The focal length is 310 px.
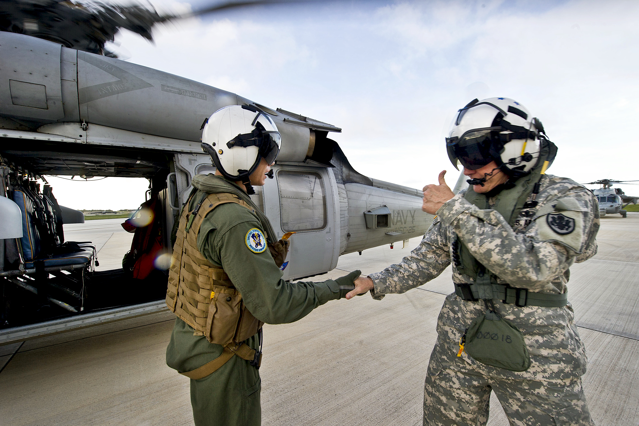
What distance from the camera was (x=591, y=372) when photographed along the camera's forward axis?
289cm

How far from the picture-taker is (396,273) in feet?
6.31

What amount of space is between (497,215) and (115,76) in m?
3.56

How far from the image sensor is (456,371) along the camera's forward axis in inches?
63.2

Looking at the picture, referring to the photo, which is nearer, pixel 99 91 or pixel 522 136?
pixel 522 136

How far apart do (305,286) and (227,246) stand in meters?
0.42

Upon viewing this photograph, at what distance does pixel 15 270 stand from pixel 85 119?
1.49 meters

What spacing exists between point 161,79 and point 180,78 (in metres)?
0.21

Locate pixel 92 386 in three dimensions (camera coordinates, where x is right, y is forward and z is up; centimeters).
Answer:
(-207, 283, -158)

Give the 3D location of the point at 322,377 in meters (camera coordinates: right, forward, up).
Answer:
(0.03, 2.88, -1.53)

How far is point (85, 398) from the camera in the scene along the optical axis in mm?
2652

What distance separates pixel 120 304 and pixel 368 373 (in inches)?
110

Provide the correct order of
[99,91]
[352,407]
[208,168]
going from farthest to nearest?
[208,168] > [99,91] > [352,407]

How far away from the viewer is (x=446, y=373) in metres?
1.64

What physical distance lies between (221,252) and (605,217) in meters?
38.0

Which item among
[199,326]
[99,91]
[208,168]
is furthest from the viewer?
[208,168]

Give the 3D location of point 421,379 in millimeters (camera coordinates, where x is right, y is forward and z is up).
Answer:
(927, 2832, -1521)

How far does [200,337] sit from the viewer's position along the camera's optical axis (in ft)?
4.78

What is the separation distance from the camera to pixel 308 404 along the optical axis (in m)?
2.52

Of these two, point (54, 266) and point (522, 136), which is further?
point (54, 266)

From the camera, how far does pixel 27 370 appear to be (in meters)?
3.12

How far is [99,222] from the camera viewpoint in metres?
29.6
